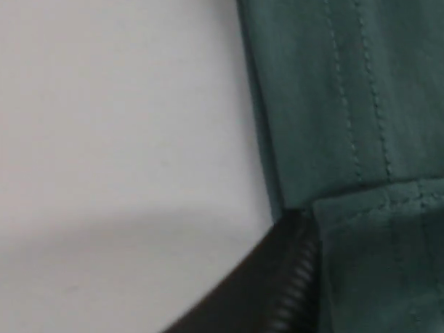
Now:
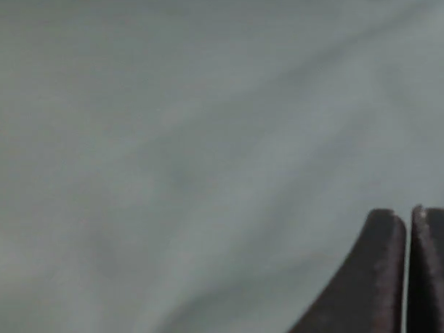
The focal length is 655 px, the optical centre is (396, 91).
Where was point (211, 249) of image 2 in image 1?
out of view
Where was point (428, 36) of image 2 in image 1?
out of view
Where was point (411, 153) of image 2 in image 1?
out of view
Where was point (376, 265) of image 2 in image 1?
on the gripper
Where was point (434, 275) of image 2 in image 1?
on the gripper
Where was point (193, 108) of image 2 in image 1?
out of view
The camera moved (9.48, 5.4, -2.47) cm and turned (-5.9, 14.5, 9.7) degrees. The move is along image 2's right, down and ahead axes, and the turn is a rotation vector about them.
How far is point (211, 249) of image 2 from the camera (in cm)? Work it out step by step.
In image 1: out of view, so can't triangulate
Depth ≈ 17.9 cm
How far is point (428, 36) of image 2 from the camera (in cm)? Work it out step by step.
In image 1: out of view, so can't triangulate
Depth ≈ 18.7 cm
